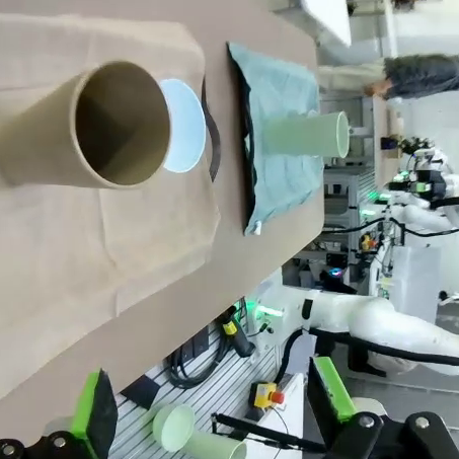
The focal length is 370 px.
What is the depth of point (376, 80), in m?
2.248
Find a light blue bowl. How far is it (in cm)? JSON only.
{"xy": [183, 105], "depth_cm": 42.8}
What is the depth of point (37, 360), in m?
0.341
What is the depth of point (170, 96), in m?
0.406
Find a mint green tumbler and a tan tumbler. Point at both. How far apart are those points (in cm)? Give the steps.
Mint green tumbler: pixel (312, 134), depth ≈ 66.4 cm
Tan tumbler: pixel (98, 132), depth ≈ 28.0 cm
Difference across the image ≈ 28.2 cm
Depth difference = 66.4 − 28.0 = 38.4 cm
Total distance = √(difference across the image² + depth difference²) = √(28.2² + 38.4²) = 47.6 cm
